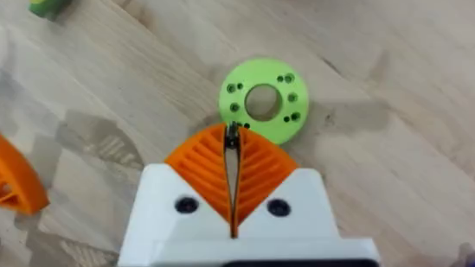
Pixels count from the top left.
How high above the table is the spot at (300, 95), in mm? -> 20
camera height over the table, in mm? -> 335
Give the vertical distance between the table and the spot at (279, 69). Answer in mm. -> 20
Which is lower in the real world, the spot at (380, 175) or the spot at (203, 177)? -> spot at (380, 175)
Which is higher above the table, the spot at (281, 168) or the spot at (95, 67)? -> spot at (281, 168)
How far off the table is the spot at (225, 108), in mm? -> 19
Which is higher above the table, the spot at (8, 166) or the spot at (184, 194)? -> spot at (184, 194)
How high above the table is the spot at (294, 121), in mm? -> 16
